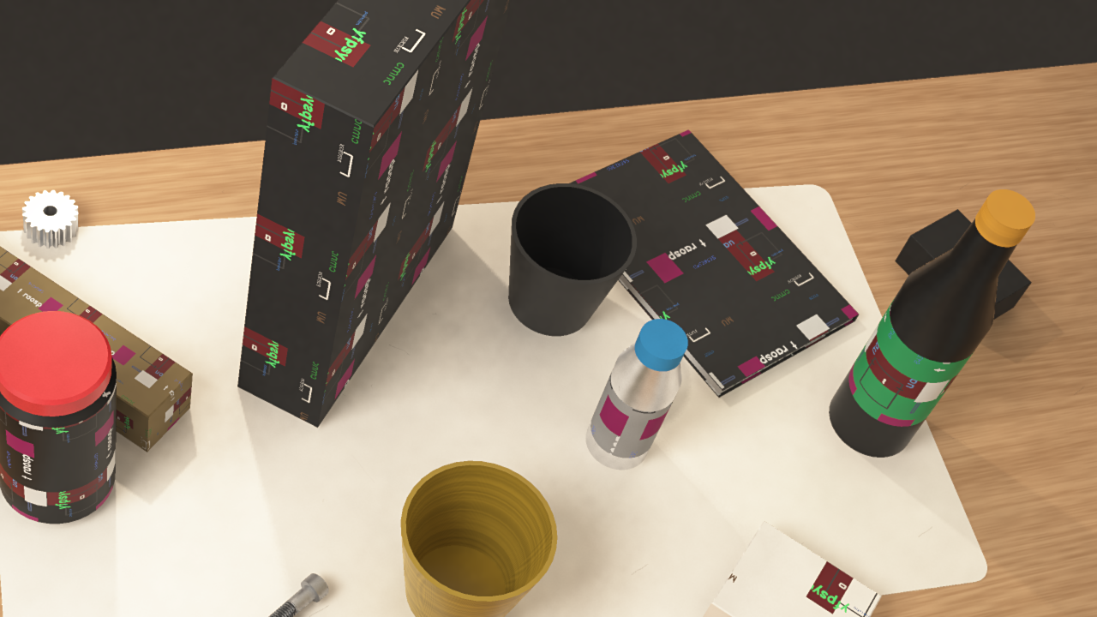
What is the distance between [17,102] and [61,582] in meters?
1.279

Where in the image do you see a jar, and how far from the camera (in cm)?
[56, 416], 90.5 cm

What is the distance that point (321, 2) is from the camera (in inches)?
91.96

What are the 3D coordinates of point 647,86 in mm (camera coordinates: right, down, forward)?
(139, -312, 2373)

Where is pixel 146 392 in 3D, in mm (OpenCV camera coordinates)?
(-241, 51, 1013)

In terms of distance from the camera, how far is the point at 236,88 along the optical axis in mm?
2210

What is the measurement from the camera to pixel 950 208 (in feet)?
4.289

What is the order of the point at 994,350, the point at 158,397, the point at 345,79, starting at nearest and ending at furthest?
1. the point at 345,79
2. the point at 158,397
3. the point at 994,350

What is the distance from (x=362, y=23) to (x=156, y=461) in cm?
31.7

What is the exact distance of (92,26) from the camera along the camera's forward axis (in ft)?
7.291

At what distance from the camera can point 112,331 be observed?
1.034 m

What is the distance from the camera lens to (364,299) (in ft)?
3.353

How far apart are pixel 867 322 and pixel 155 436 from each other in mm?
511

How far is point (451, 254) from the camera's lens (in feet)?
3.861

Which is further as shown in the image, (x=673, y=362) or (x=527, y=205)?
(x=527, y=205)

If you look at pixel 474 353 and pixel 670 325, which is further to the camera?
pixel 474 353

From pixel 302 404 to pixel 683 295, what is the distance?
0.946 ft

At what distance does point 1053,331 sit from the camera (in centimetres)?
125.4
